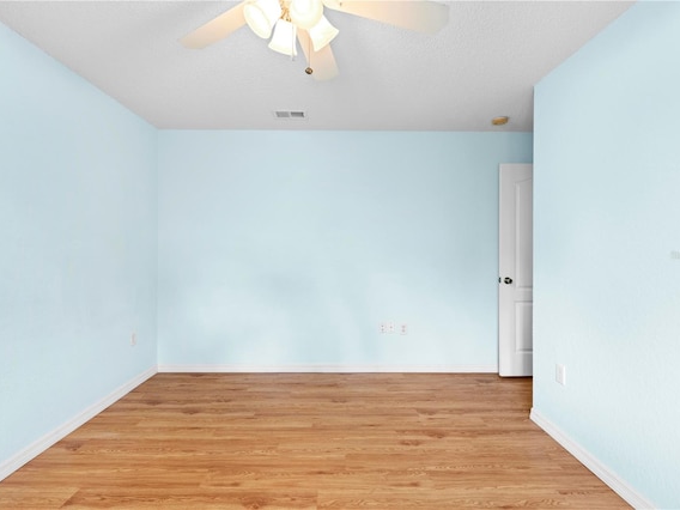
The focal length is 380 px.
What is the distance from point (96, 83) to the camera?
262 centimetres

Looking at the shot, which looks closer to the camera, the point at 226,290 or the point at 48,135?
the point at 48,135

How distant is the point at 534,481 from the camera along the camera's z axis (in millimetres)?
1976

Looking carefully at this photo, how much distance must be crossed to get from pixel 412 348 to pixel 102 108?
10.9 feet

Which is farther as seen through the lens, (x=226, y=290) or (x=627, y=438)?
(x=226, y=290)

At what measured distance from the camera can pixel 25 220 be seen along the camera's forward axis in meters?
2.07

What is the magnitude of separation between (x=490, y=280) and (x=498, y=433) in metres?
1.61

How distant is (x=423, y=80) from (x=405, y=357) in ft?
8.08

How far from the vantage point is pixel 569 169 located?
2.31 metres

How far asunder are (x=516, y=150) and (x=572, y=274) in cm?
187

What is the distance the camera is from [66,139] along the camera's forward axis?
2387 millimetres

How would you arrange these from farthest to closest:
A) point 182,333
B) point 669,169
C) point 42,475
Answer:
point 182,333
point 42,475
point 669,169

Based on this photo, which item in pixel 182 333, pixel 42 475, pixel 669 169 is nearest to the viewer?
pixel 669 169

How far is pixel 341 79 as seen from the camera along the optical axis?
101 inches

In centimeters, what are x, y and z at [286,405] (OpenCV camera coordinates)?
(-42, 116, 290)

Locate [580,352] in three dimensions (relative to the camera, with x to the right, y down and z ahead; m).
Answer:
(1.39, 0.57, 2.22)

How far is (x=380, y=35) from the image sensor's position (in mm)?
2042

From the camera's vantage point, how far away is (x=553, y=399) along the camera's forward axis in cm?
246

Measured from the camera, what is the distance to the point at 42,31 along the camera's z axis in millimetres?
2005

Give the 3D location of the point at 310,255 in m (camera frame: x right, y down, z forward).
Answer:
(-0.29, 0.01, 3.70)

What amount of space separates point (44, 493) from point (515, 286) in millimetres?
3728

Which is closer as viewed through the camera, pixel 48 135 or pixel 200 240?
pixel 48 135

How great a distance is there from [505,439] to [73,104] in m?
3.55
